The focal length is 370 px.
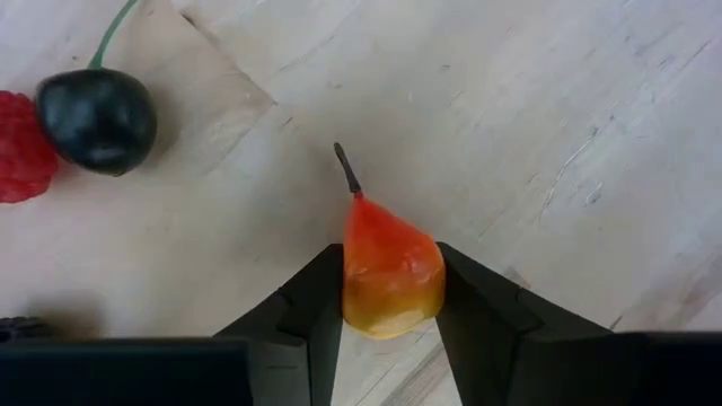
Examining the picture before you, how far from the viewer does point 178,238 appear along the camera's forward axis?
0.336 feet

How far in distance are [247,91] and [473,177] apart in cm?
7.0

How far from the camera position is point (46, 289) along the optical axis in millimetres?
100

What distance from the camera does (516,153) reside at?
0.367 ft

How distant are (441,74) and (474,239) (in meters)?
0.050

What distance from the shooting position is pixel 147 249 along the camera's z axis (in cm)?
10.2

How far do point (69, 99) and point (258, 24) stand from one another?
0.158 ft

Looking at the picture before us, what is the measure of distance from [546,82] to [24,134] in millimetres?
138

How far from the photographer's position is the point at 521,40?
108mm

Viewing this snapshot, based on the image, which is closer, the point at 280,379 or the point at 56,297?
the point at 280,379

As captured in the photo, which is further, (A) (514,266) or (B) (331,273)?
(A) (514,266)

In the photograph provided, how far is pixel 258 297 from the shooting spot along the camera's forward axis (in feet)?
0.353

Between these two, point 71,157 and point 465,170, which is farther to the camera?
point 465,170

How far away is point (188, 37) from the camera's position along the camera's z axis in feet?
0.316

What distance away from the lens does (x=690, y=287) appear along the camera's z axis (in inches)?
4.96

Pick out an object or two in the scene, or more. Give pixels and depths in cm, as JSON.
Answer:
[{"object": "orange pear", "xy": [388, 271], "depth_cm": 8.5}]

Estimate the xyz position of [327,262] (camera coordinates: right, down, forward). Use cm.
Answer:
(-0.8, 1.5, 9.0)

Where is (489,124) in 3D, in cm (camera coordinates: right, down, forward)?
(3.9, -2.3, 11.0)
